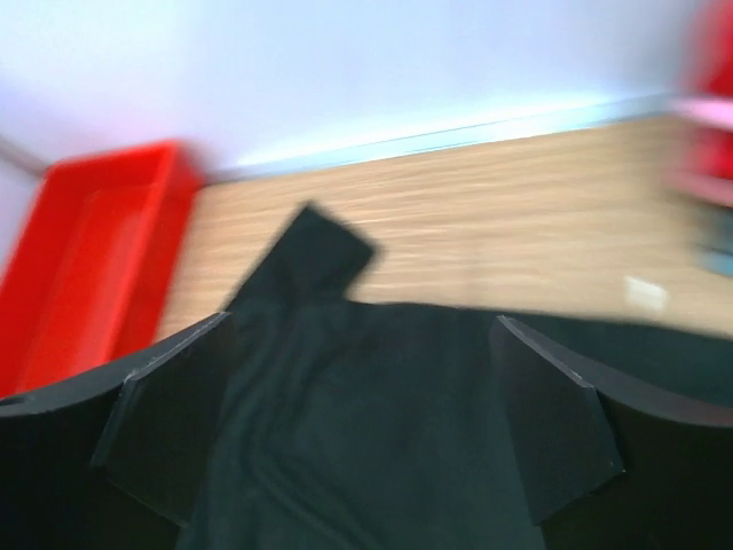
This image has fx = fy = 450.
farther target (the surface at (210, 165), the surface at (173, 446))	the surface at (210, 165)
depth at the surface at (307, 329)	20.3 in
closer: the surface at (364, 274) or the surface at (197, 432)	the surface at (197, 432)
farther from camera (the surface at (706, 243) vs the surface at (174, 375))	the surface at (706, 243)
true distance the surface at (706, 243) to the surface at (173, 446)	17.3 in
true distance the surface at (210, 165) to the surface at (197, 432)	24.0 in
